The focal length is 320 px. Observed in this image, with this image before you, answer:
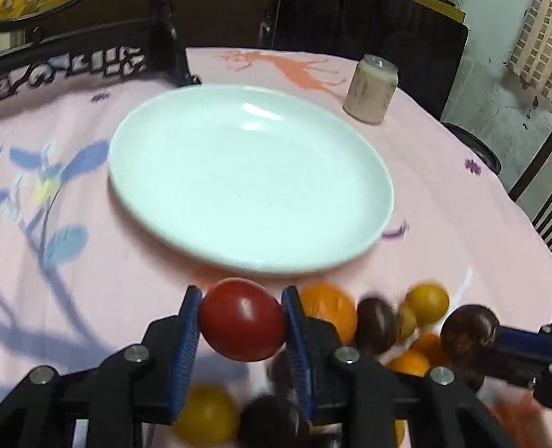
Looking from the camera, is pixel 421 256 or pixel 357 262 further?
pixel 421 256

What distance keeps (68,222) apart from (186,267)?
0.099 metres

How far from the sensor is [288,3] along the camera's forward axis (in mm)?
894

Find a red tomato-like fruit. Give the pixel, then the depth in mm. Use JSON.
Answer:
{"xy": [240, 319], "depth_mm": 100}

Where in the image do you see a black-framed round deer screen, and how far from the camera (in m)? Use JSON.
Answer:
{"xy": [31, 80], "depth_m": 0.270}

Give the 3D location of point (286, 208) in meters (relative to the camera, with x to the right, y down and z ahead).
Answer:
(0.009, -0.013, 0.277)

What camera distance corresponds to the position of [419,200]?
340 mm

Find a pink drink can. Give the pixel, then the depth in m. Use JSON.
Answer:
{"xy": [367, 90], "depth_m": 0.408}

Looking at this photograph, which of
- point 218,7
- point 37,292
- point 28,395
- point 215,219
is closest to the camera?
point 28,395

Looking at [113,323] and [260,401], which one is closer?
[260,401]

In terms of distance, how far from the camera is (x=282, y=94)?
363mm

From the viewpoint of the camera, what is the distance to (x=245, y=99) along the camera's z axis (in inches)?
13.99

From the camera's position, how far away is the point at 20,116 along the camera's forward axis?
281mm

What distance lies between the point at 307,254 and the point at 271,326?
5.57 inches

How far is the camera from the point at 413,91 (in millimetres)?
1306

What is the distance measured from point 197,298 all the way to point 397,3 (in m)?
1.339

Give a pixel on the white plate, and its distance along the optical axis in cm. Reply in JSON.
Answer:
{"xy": [188, 205], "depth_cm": 24.9}

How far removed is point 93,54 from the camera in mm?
323

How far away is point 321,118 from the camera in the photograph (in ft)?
1.172

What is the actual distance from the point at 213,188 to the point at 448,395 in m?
0.241

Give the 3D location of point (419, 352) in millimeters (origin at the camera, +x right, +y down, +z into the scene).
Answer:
(96, 84, 185)
